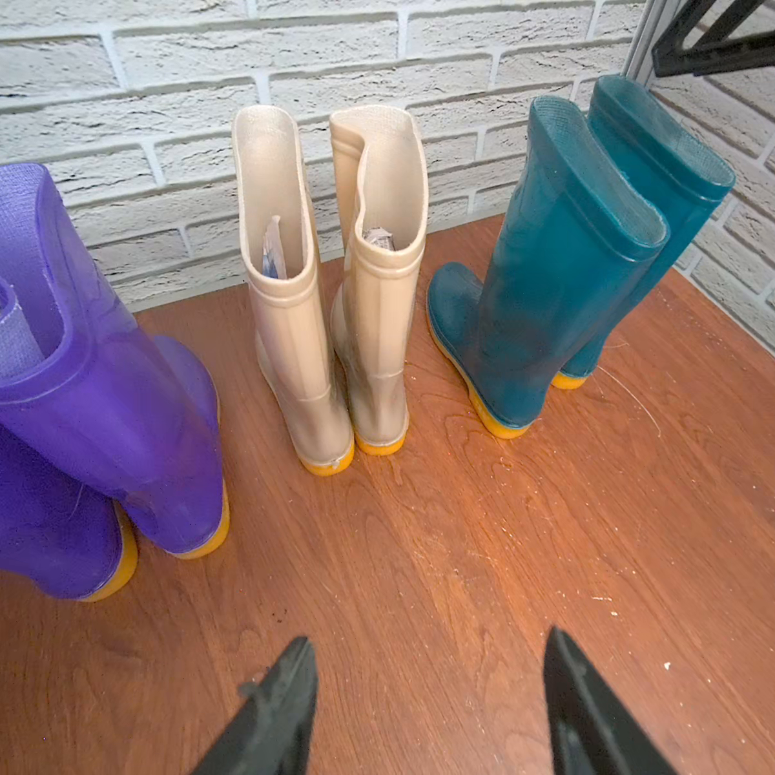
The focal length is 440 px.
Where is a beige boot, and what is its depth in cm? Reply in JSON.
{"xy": [290, 340], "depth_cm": 26.2}
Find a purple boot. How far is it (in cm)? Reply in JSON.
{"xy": [101, 394], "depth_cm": 20.6}
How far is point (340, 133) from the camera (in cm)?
30.2
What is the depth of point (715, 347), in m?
0.612
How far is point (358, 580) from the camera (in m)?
0.398
